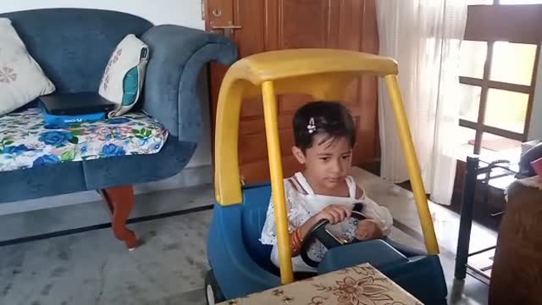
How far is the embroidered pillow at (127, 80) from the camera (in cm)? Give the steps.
Opposite edges: (136, 36), (108, 117)
Actual span ~ 35.3 cm
Span in the image = sqrt((136 - 108)**2 + (117 - 36)**2) = 86 px
Focal length ~ 490 px
Depth = focal length * actual span / span in the image = 490 * 35.3 / 86 = 201.1 cm
